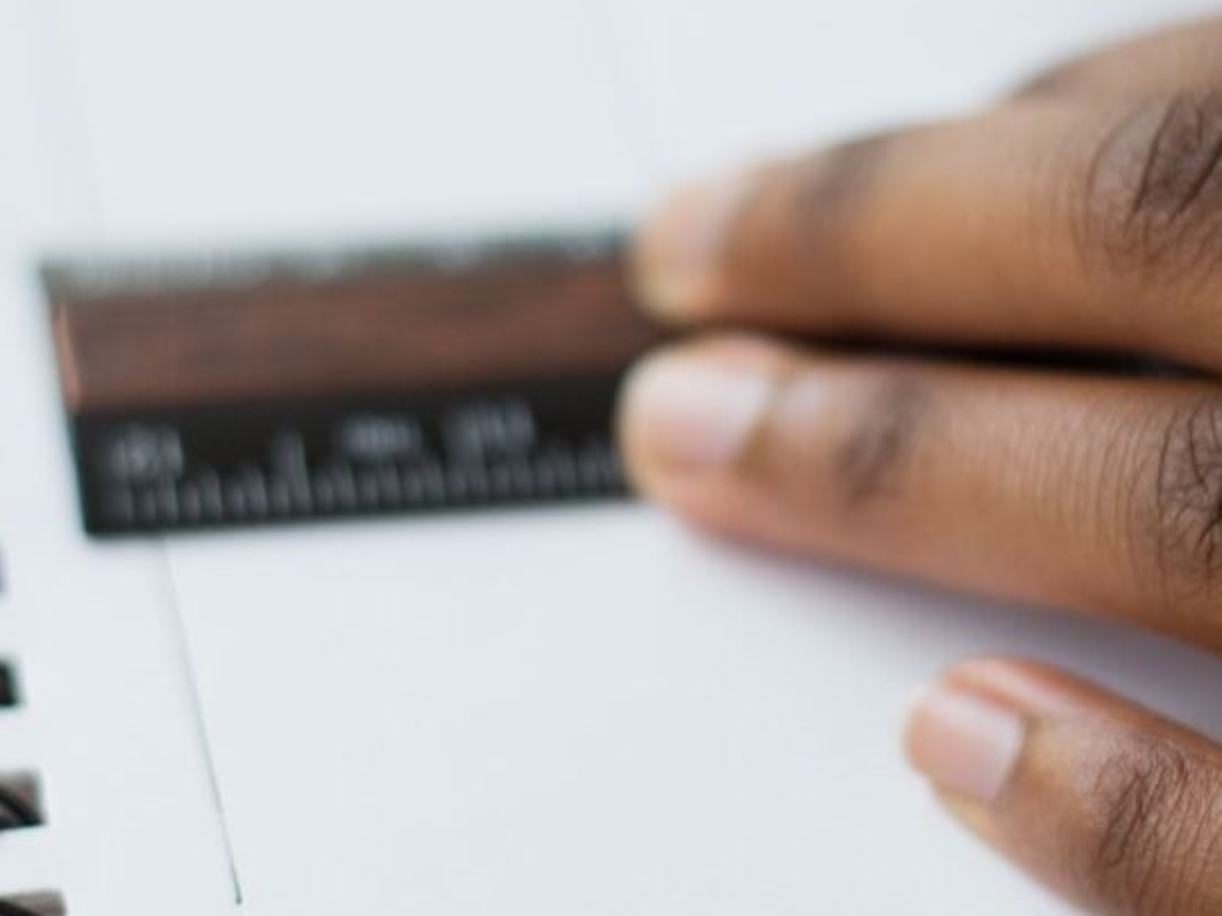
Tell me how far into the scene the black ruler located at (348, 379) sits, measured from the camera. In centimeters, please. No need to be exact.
approximately 30 centimetres

